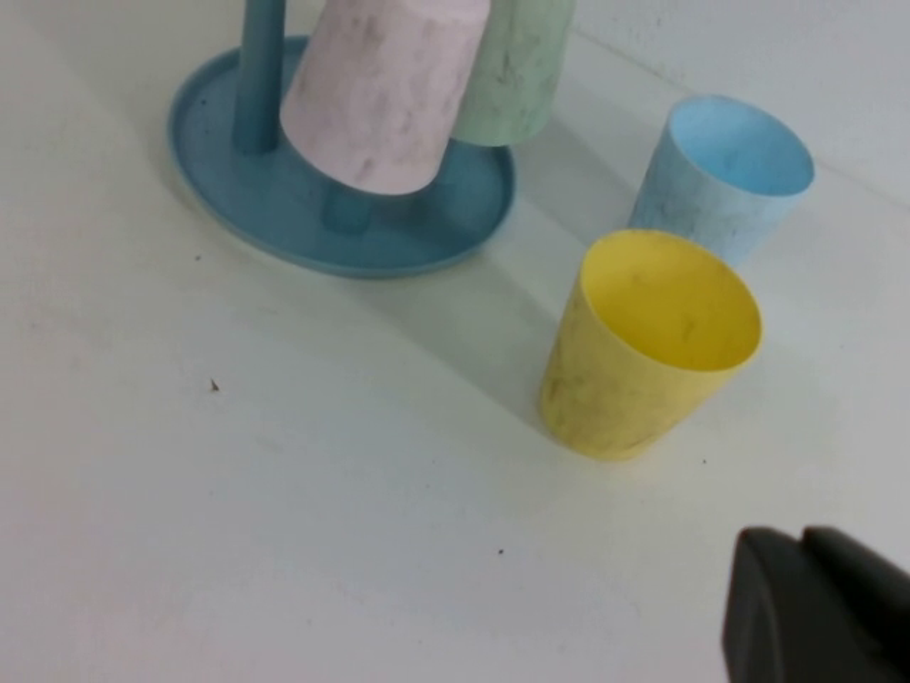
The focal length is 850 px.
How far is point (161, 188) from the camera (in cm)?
43.0
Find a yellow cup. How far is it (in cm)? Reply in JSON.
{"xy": [661, 323], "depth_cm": 39.0}
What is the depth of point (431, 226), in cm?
45.6
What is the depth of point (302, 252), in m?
0.42
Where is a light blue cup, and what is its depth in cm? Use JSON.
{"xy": [700, 178], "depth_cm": 40.3}
